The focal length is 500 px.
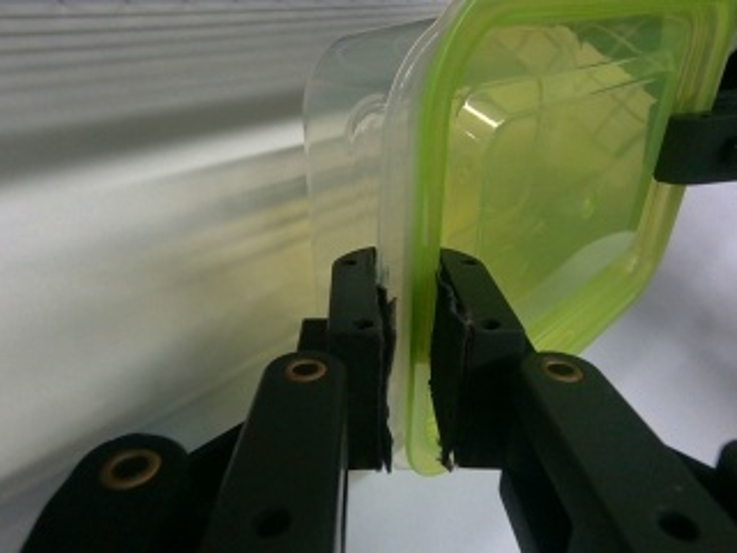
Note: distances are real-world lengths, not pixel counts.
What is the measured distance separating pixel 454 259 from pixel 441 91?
0.111 feet

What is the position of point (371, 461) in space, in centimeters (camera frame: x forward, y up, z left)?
(8.2, -3.1, -0.1)

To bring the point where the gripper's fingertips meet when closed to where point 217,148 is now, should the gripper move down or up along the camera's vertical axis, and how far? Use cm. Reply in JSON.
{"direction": "up", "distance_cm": 5.2}

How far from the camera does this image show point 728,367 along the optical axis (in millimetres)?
260

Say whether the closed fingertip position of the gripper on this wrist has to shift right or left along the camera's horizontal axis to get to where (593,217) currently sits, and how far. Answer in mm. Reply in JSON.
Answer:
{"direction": "right", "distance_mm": 76}

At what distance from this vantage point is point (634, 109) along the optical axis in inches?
6.86

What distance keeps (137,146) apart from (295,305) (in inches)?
2.90

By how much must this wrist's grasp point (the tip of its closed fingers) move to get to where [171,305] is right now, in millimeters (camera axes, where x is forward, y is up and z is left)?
(23, -1, 62)

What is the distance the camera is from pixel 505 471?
0.079 m

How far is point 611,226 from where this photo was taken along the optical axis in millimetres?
193

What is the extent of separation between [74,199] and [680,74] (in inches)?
7.87

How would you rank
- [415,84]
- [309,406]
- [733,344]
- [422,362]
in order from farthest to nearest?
1. [733,344]
2. [422,362]
3. [415,84]
4. [309,406]

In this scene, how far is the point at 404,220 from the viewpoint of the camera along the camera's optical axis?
0.305ft

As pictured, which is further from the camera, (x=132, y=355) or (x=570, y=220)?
(x=570, y=220)

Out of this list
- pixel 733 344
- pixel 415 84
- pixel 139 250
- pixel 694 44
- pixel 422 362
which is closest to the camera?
pixel 415 84

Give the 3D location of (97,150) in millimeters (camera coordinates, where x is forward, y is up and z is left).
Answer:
(152, 39, 84)

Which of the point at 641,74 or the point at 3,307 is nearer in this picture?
the point at 3,307

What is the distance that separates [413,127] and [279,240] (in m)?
0.088

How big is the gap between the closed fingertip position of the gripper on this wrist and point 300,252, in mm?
63

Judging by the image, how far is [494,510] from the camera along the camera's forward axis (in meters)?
0.159

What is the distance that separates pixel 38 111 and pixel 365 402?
14.3cm

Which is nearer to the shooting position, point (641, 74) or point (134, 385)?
point (134, 385)

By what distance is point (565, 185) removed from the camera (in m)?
0.178

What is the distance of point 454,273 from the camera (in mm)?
96

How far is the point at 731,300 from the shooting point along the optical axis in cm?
29.9

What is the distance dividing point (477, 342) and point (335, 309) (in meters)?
0.024

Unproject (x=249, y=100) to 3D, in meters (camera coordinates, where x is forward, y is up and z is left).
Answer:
(0.195, 0.069, 0.047)
